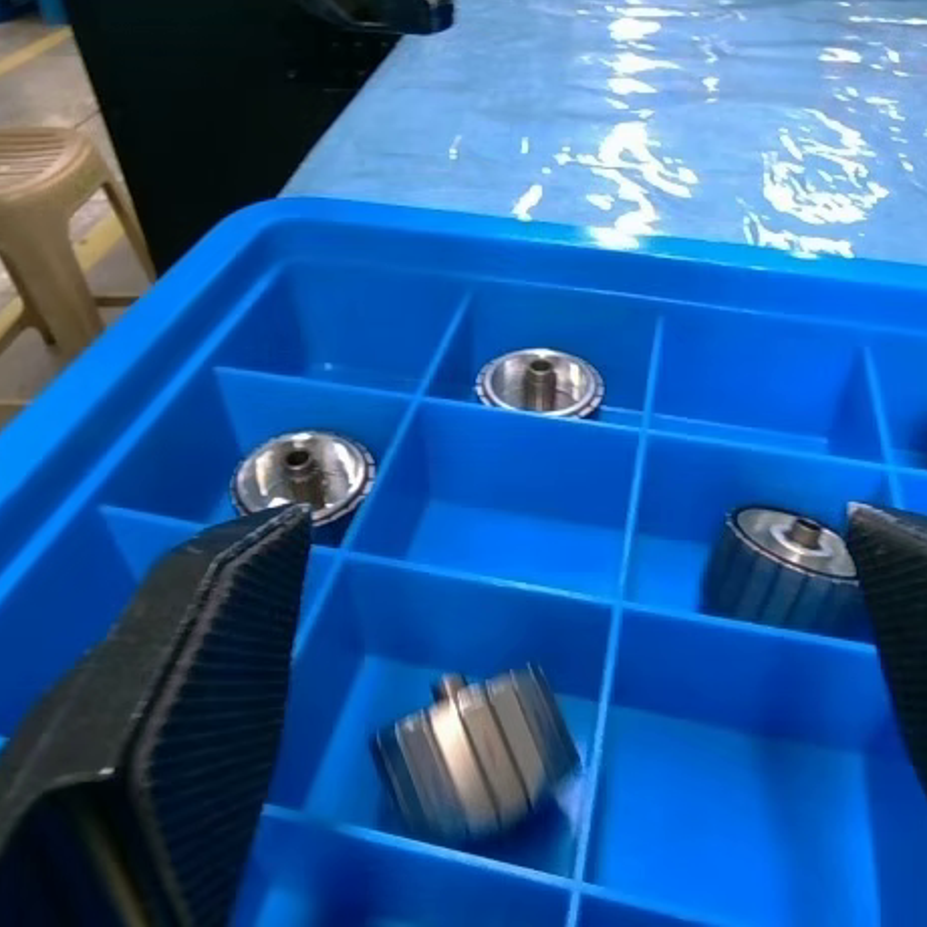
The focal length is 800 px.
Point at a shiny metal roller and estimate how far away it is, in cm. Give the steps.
Location: (468, 764)
Endpoints: (392, 795), (559, 711)
Apparent size = √((559 - 392)² + (795 - 711)²) = 187 px
Physical size ≈ 3.3 cm
Distance = focal length · physical size / apparent size = 800 · 3.3 / 187 = 14.1 cm
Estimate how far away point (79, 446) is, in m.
0.164
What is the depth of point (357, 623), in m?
0.167
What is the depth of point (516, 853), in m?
0.145
